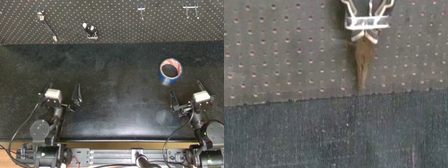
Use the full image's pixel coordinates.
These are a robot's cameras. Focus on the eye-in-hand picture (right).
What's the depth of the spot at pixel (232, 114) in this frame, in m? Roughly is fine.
About 0.35m.
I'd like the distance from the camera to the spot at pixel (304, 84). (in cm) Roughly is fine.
About 37cm.
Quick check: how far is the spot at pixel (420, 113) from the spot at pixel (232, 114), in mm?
About 215mm.
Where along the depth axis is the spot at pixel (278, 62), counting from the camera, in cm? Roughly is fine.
About 35cm.
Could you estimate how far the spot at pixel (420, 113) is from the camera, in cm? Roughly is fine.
About 37cm.
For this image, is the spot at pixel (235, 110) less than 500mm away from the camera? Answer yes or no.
Yes.
